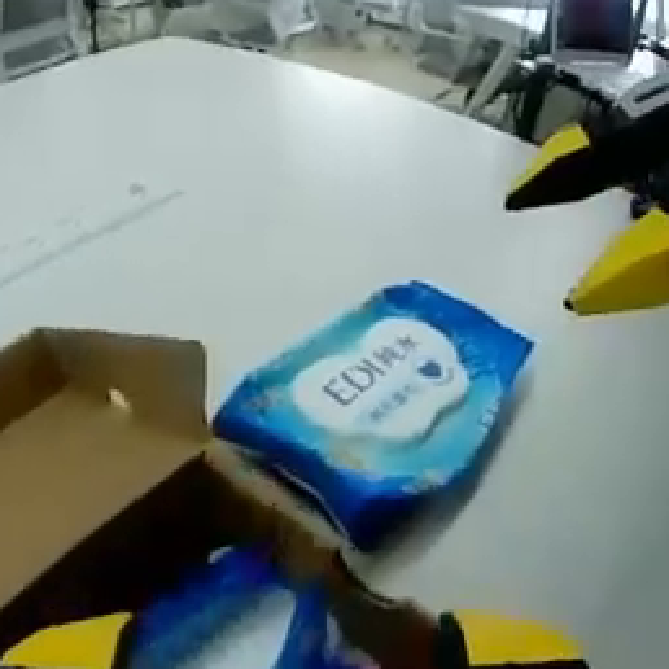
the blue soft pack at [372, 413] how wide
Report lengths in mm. Approximately 116mm.
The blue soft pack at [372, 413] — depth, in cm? It's about 28.0cm away.
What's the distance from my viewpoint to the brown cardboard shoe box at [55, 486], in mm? Around 211mm.
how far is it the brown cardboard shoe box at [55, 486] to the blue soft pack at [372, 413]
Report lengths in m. Approximately 0.159m.
